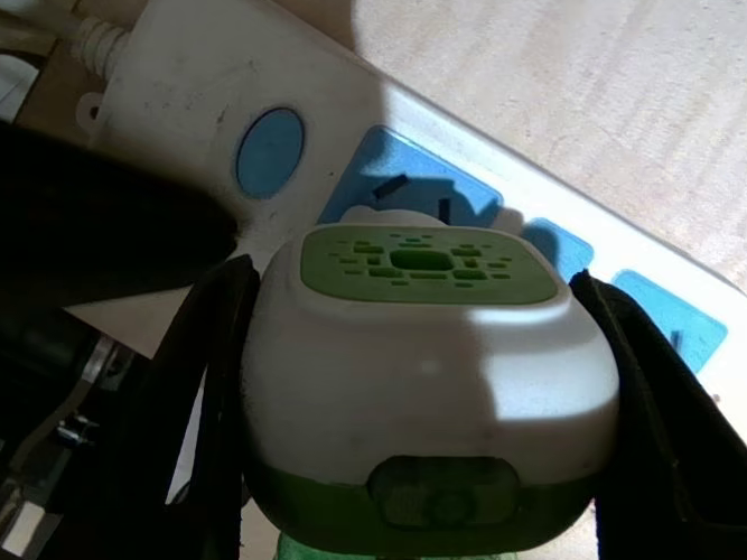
[request] If air were blown at the white power strip from the outside inward toward the photo's middle, which way would the white power strip be pushed, left or right?
[reply] Right
[request] Moving the white power strip which way, right or left, would make it more off-centre in the picture?
[reply] Left
